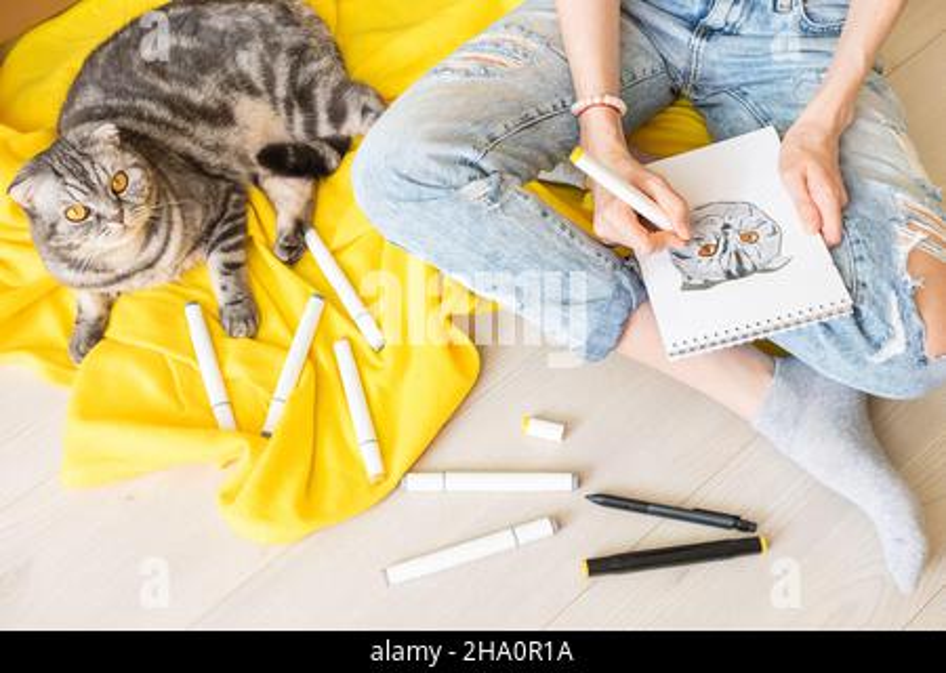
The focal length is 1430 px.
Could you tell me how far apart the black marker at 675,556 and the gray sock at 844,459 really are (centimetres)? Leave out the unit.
16
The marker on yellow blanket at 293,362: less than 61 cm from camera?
no
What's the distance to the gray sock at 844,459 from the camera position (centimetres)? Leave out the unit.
118
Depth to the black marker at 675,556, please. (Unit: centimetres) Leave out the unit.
120
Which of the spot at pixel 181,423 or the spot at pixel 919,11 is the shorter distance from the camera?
spot at pixel 181,423
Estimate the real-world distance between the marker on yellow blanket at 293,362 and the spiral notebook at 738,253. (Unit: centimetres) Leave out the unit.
42
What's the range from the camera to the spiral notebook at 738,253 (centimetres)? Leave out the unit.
115
